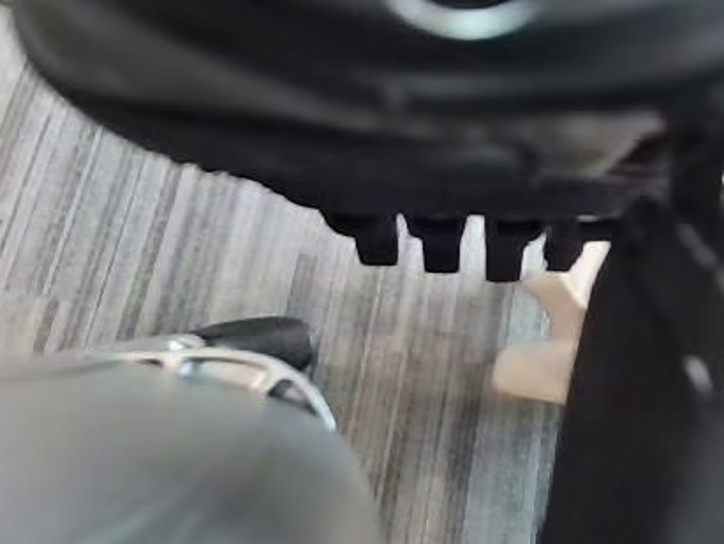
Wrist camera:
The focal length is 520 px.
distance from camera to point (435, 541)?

22.3 inches

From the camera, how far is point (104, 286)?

23.6 inches

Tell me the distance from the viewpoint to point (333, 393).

23.0 inches

